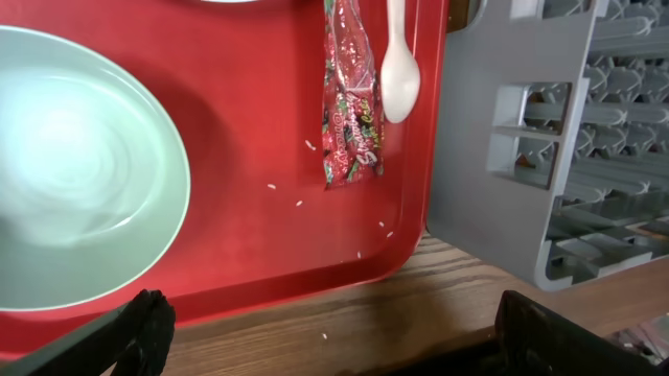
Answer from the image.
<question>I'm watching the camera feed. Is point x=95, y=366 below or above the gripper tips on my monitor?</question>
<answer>Below.</answer>
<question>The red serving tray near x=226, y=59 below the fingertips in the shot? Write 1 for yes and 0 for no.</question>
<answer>0.</answer>
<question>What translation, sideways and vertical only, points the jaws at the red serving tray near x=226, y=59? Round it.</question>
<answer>6 cm left and 5 cm up.</answer>
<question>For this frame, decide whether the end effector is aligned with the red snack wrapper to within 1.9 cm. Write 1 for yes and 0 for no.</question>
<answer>0</answer>
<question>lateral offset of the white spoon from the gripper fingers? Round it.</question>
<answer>5 cm right.</answer>
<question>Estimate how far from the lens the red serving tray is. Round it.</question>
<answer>19 cm.</answer>
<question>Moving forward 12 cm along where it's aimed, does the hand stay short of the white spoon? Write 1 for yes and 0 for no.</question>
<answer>1</answer>
